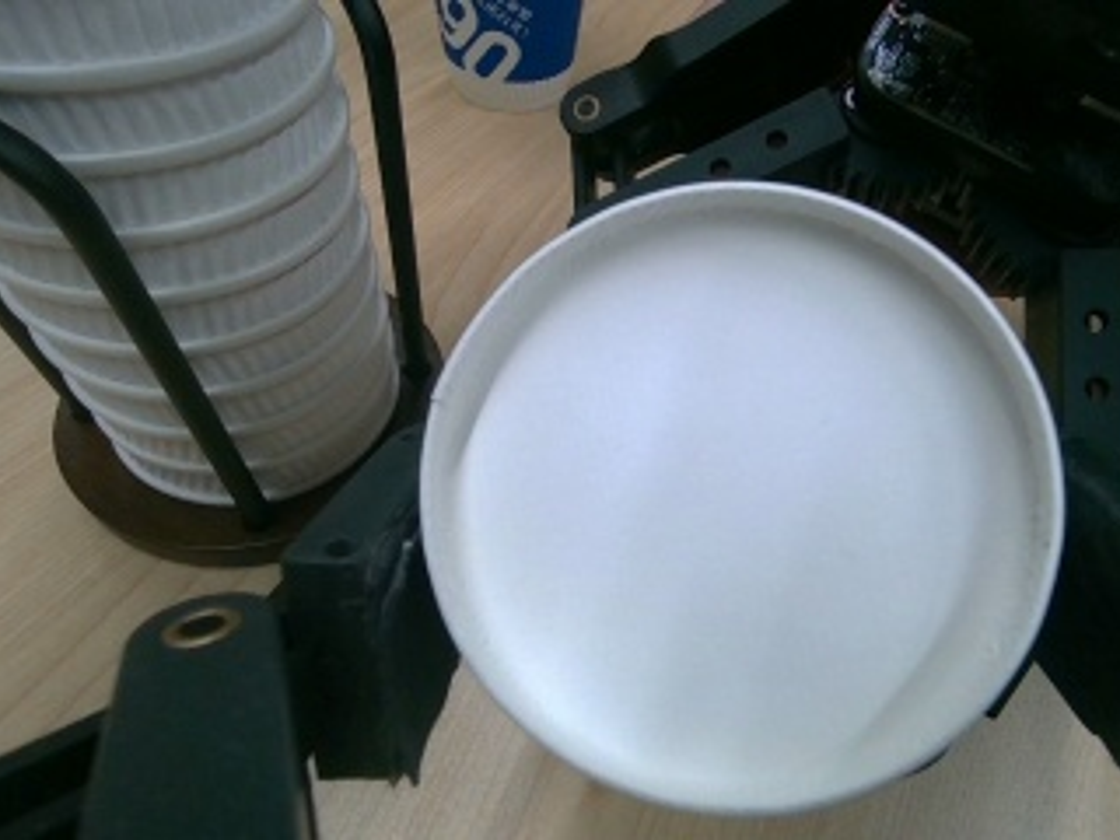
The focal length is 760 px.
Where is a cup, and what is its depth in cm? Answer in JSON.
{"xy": [509, 40], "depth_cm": 33.0}
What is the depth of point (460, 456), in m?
0.075
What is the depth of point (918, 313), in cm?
7.1
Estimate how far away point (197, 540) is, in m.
0.197
